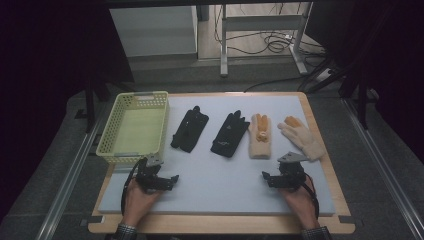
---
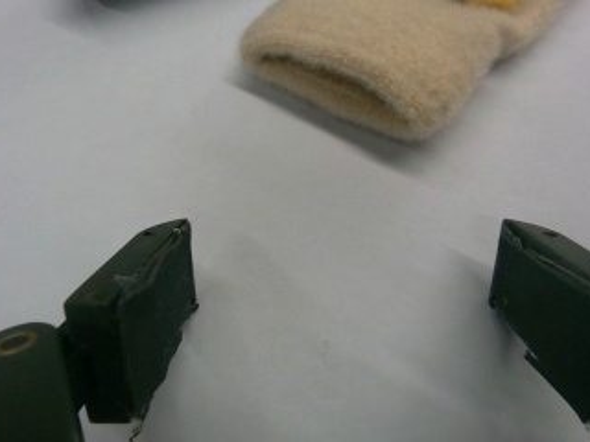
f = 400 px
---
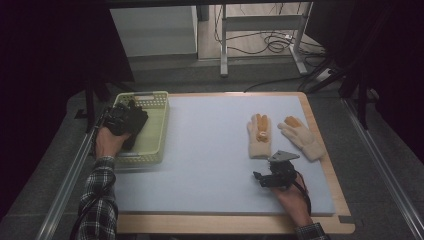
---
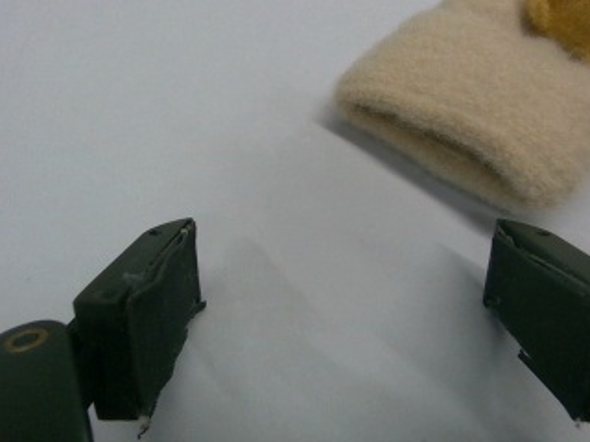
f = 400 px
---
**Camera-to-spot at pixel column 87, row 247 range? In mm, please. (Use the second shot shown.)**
119

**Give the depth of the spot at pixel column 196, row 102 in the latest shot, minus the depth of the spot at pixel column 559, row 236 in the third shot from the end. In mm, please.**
66

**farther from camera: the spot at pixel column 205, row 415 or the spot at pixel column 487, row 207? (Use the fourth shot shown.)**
spot at pixel column 487, row 207

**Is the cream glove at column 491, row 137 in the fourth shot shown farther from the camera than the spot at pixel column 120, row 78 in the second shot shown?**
no

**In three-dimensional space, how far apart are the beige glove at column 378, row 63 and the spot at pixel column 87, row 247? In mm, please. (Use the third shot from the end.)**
99

